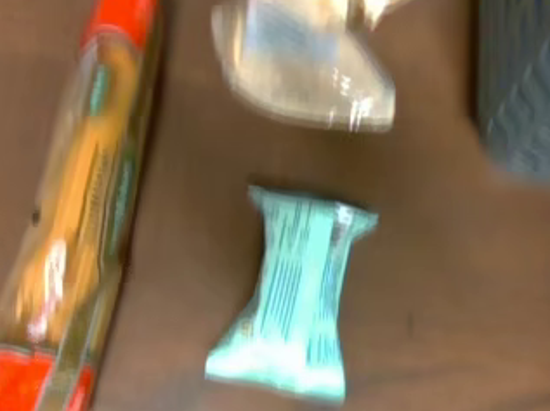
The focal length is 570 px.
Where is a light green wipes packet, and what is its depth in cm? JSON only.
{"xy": [280, 354], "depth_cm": 33.9}
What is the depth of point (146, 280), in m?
0.369
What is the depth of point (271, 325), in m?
0.338
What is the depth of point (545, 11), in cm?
26.6
